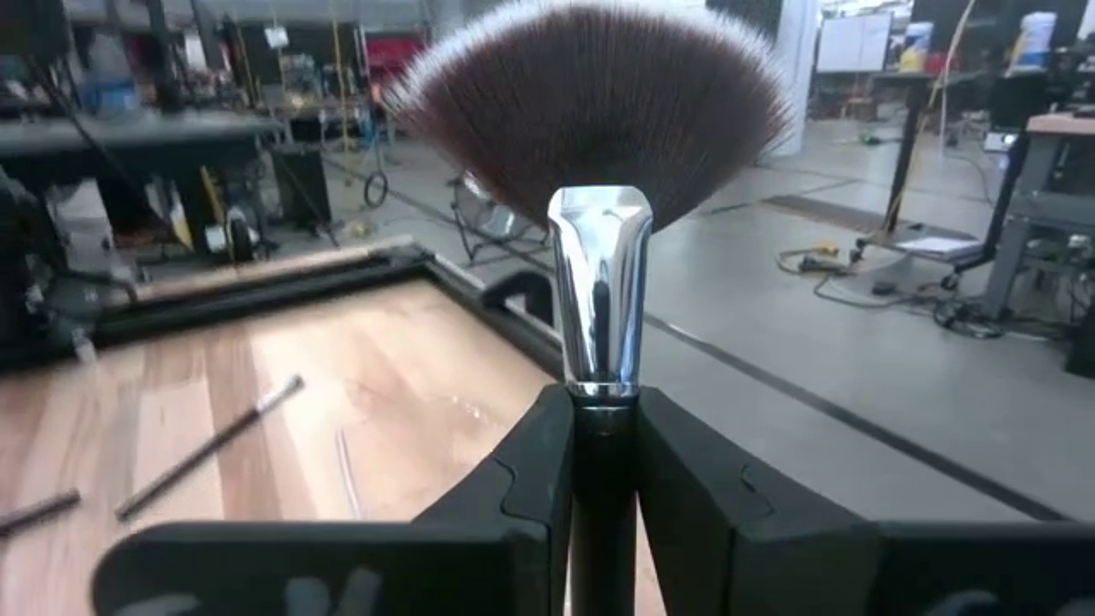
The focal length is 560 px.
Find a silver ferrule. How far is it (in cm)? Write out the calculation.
Location: (599, 214)
Endpoints: (600, 187), (600, 402)
Size in pixels = 402 - 187 = 215 px
Actual size ≈ 3.7 cm
Distance from the camera = focal length · actual size / size in pixels = 560 · 3.7 / 215 = 9.6 cm
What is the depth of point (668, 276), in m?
2.95
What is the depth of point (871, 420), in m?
1.77
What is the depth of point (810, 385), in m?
1.95
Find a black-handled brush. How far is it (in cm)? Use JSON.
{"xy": [603, 105], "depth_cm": 9.4}
